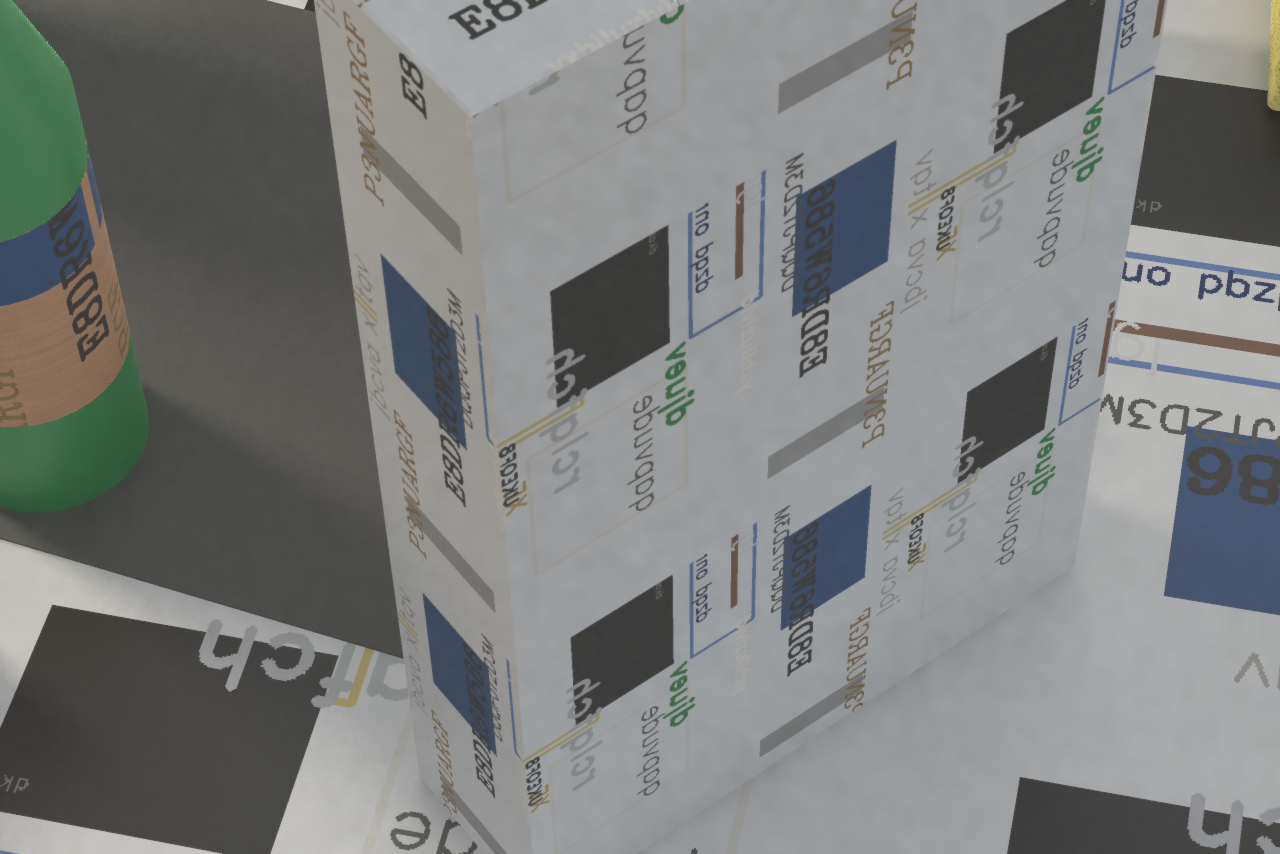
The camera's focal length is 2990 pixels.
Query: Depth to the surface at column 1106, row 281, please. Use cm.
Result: approx. 75.6 cm
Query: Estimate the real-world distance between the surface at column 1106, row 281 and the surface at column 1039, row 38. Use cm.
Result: approx. 11.0 cm
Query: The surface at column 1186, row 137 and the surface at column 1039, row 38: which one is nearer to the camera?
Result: the surface at column 1039, row 38
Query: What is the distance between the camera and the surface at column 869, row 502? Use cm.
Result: approx. 75.3 cm
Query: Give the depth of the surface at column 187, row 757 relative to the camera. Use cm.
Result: approx. 82.1 cm
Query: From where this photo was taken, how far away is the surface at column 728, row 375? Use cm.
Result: approx. 67.1 cm
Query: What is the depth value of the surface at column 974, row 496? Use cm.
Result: approx. 78.7 cm
